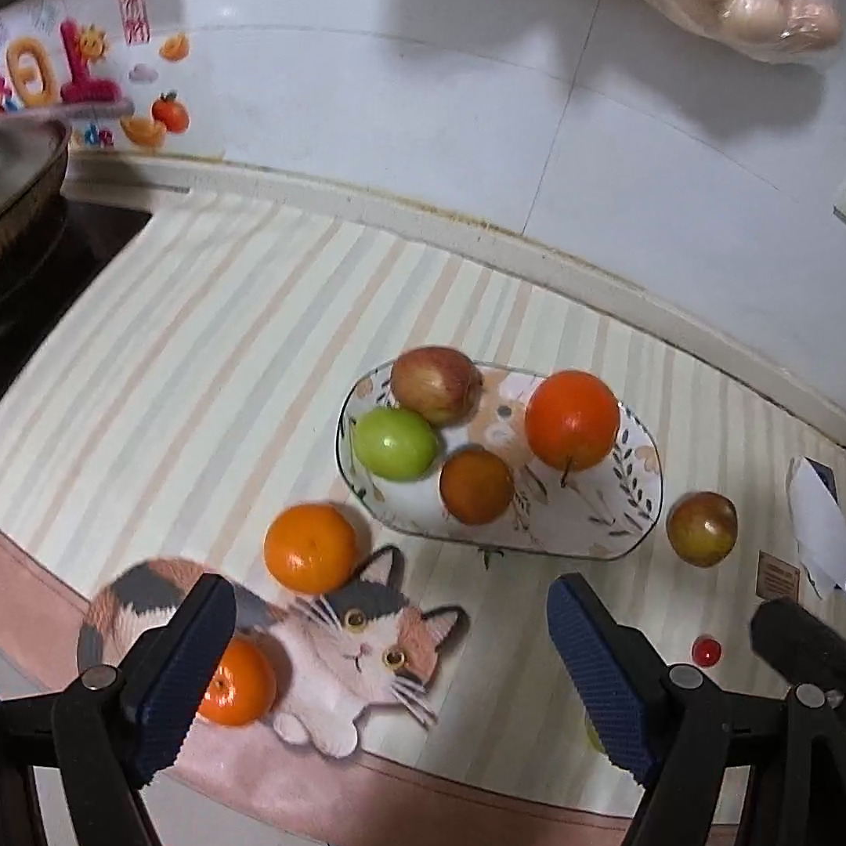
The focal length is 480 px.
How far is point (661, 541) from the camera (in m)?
0.369
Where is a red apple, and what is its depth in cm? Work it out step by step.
Position in the image: (437, 385)
Endpoints: (395, 359), (476, 405)
Size in pixels = √((476 − 395)² + (405 − 359)²) = 93 px
Actual size ≈ 7.0 cm
Distance = focal length × actual size ÷ size in pixels = 480 × 7.0 ÷ 93 = 36.1 cm
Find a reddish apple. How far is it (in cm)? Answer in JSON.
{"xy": [703, 528], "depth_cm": 32.7}
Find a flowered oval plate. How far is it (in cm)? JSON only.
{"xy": [590, 516], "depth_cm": 36.8}
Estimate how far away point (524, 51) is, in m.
0.279
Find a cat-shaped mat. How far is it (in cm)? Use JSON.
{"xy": [363, 653], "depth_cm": 31.8}
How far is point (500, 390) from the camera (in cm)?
40.3
